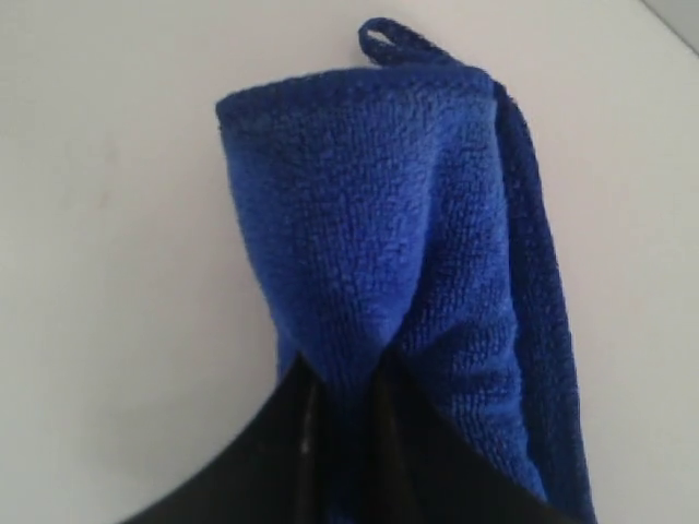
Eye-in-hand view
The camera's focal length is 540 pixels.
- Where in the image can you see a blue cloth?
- (383, 252)
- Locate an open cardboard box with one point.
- I don't see the open cardboard box anywhere in the frame.
